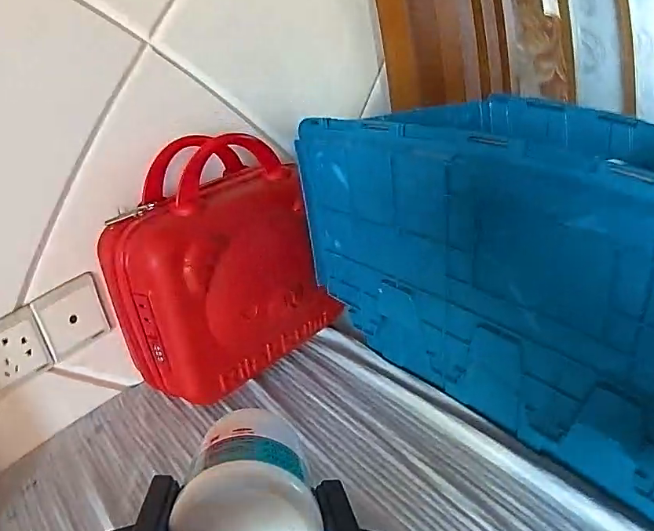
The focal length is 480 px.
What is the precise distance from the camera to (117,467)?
444 mm

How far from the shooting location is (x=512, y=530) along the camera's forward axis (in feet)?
1.16

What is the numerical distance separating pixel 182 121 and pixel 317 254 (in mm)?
245

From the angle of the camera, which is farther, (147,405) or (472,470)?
(147,405)

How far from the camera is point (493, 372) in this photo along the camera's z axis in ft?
1.30

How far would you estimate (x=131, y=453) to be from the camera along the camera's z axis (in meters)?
0.46

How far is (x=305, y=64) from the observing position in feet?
2.38

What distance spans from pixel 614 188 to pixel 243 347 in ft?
1.32

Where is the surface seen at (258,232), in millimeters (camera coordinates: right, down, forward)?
(-71, -36, 510)

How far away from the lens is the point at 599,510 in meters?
0.35

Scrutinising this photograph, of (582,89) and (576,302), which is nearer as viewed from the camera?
(576,302)

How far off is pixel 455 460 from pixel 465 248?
0.689ft

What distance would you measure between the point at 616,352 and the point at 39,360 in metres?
0.56

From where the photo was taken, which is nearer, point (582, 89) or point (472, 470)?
point (472, 470)

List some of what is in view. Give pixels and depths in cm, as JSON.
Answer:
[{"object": "red case", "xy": [213, 302], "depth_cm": 47.8}, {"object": "blue crate", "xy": [597, 310], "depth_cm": 29.2}, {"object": "worktop", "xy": [440, 459], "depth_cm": 43.8}, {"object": "white pill bottle", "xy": [246, 523], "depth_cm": 9.1}]

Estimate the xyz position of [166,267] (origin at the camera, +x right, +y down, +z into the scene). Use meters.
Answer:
(-0.151, 0.000, 0.442)

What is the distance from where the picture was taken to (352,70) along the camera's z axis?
0.82 meters

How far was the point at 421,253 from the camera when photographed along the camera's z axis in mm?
414
